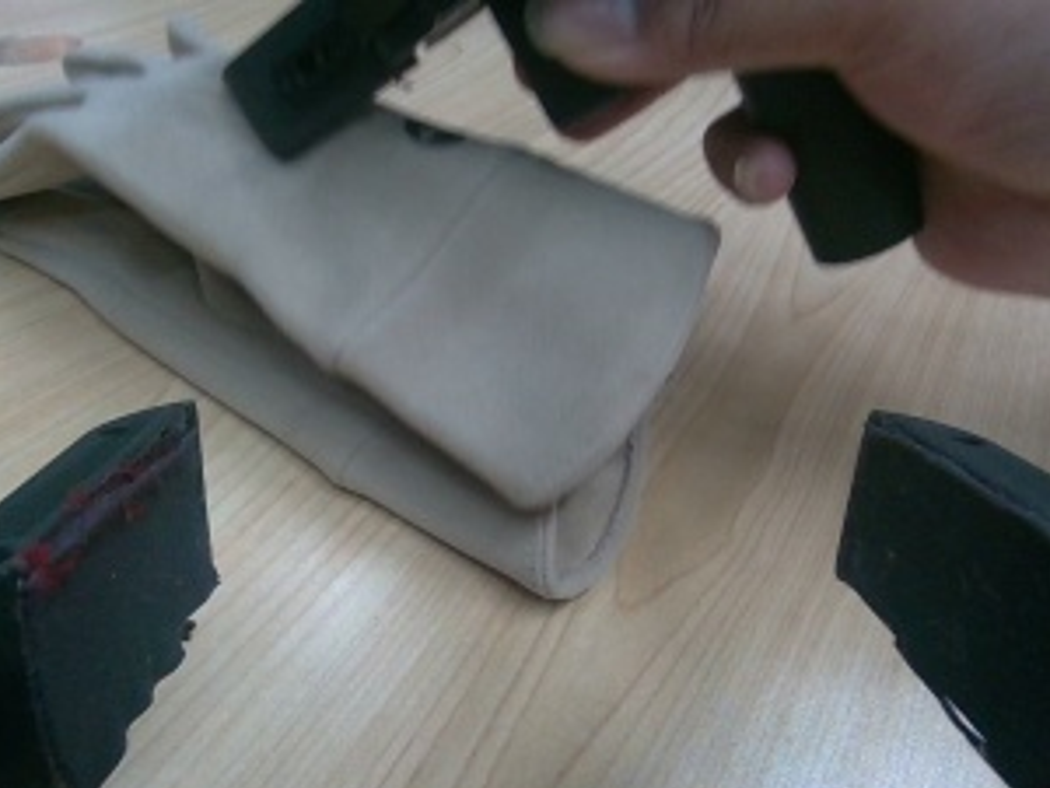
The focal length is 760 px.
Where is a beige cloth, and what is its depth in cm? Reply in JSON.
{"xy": [442, 330], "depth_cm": 17.0}
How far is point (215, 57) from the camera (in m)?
0.196
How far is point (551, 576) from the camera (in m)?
0.160
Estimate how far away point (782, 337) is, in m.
0.231
